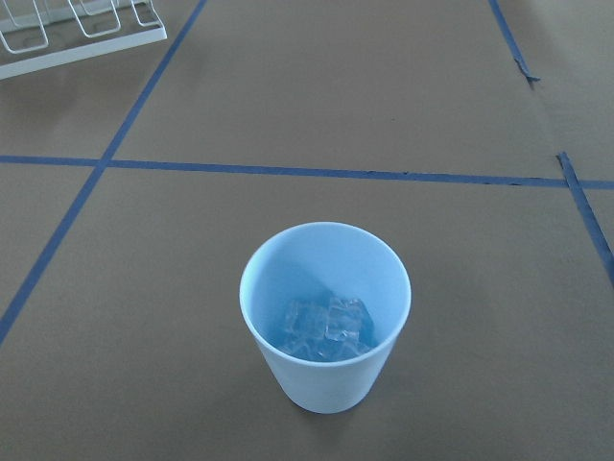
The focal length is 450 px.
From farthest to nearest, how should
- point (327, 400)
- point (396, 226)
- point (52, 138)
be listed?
point (52, 138), point (396, 226), point (327, 400)

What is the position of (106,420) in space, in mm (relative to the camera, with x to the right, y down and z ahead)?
(-112, 104, 249)

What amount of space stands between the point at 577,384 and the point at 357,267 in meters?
0.14

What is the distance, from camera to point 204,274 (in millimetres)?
314

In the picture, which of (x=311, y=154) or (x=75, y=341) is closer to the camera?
(x=75, y=341)

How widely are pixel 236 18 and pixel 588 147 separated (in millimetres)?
445

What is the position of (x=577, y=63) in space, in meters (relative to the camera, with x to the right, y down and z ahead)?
(0.297, -0.186, 0.489)

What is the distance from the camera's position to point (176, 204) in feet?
1.19

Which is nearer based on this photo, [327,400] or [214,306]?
[327,400]

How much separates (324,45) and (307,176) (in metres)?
0.23

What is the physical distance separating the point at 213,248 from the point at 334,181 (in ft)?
0.38

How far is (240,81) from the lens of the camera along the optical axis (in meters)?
0.48

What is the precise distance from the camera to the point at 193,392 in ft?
0.85

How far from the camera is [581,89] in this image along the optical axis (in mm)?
454

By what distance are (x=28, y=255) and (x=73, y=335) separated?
88 millimetres

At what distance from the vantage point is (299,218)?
0.35 m

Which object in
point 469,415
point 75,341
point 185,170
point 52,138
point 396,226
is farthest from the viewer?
point 52,138

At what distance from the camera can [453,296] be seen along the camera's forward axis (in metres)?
0.29

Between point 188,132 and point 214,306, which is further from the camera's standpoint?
point 188,132

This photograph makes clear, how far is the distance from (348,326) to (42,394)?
18.3cm

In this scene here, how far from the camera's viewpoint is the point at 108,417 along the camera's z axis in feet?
0.82

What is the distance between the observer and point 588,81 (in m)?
0.47

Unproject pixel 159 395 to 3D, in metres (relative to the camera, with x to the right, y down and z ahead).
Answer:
(-0.085, 0.093, 0.257)
